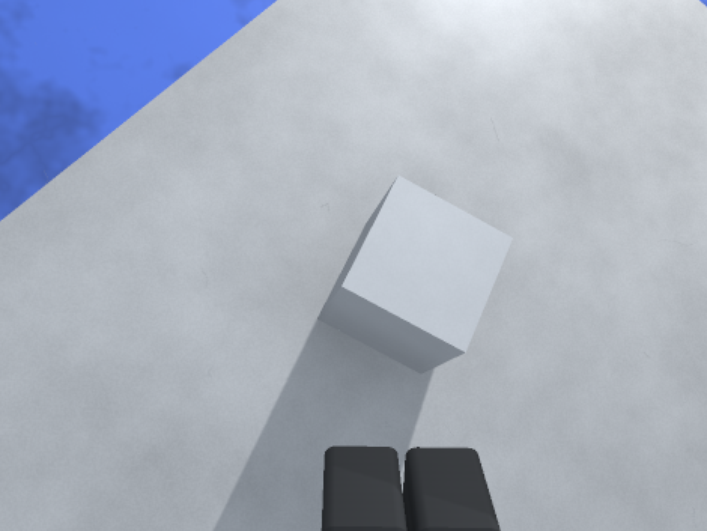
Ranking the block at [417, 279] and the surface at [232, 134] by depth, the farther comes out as the surface at [232, 134].
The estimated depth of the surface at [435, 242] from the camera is 22.7 centimetres.
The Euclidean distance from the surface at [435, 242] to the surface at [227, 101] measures 10.9 centimetres.
